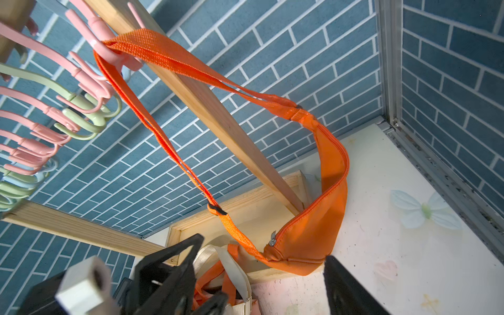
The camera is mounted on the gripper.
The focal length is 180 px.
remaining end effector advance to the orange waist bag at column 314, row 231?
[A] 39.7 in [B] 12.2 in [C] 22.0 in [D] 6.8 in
D
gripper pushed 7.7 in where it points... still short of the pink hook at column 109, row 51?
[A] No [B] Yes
A
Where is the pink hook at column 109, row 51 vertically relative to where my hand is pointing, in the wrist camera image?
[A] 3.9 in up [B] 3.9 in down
A
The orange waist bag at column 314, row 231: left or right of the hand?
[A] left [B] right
B
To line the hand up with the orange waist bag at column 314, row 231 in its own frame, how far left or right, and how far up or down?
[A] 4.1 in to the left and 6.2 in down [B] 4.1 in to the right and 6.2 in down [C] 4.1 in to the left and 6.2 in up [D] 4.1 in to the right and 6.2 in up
B
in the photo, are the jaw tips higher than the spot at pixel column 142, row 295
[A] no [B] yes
B
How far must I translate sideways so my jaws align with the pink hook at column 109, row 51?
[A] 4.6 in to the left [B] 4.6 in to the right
A
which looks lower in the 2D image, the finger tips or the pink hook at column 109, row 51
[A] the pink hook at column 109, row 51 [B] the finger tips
B
